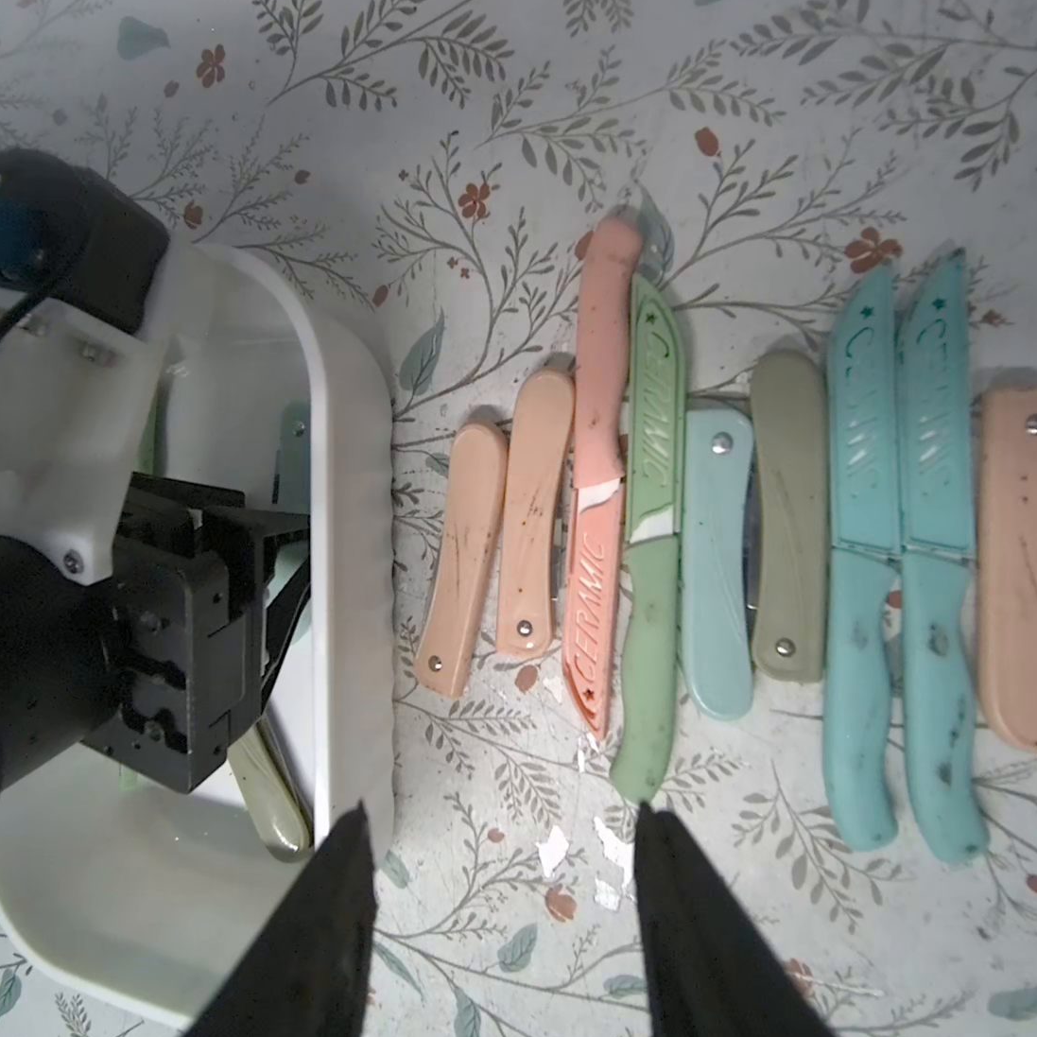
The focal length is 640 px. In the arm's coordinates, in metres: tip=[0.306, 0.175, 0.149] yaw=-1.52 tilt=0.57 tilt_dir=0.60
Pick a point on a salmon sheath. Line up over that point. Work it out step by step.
Salmon sheath: pixel (592, 615)
Where the gripper would land: (637, 648)
Gap right in the picture: about -0.017 m
Gap up in the picture: about 0.010 m
Picture right, in the arm's axes = (cos(yaw), sin(yaw)) = (cos(-1.52), sin(-1.52)) = (0.051, -0.999)
Picture up, in the arm's axes = (-sin(yaw), cos(yaw)) = (0.999, 0.051)
Move = gap right * picture right + gap up * picture up = -0.017 * (0.051, -0.999) + 0.010 * (0.999, 0.051) = (0.009, 0.017) m
Goal = tip + move = (0.306, 0.175) + (0.009, 0.017) = (0.315, 0.192) m
Distance to move = sqrt(0.009^2 + 0.017^2) = 0.019 m
Lined up to begin with (within 0.02 m)? 0.019 < 0.02, so yes
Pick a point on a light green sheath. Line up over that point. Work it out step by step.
Light green sheath: pixel (654, 421)
Where the gripper would land: (637, 648)
Gap right in the picture: about 0.005 m
Gap up in the picture: about 0.074 m
Picture right, in the arm's axes = (cos(yaw), sin(yaw)) = (cos(-1.52), sin(-1.52)) = (0.051, -0.999)
Picture up, in the arm's axes = (-sin(yaw), cos(yaw)) = (0.999, 0.051)
Move = gap right * picture right + gap up * picture up = 0.005 * (0.051, -0.999) + 0.074 * (0.999, 0.051) = (0.074, -0.001) m
Goal = tip + move = (0.306, 0.175) + (0.074, -0.001) = (0.380, 0.174) m
Distance to move = sqrt(0.074^2 + (-0.001)^2) = 0.074 m
Lined up to begin with (within 0.02 m)? 0.074 >= 0.02, so no
